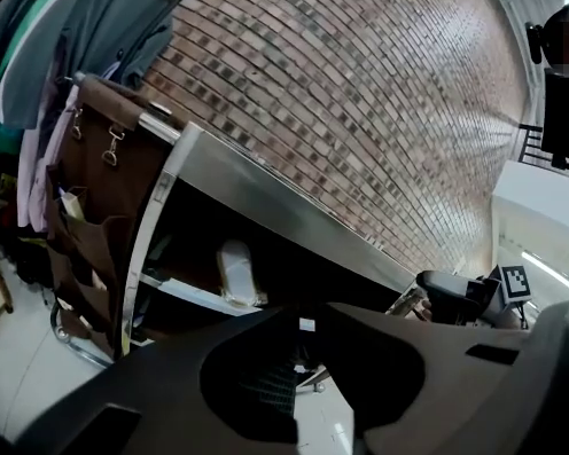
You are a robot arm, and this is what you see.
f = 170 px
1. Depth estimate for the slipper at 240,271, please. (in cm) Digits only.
48.5
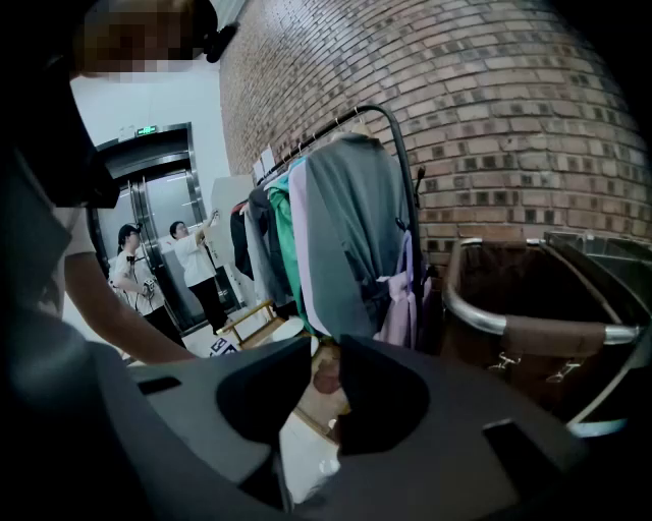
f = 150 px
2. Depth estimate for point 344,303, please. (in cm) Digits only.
37.4
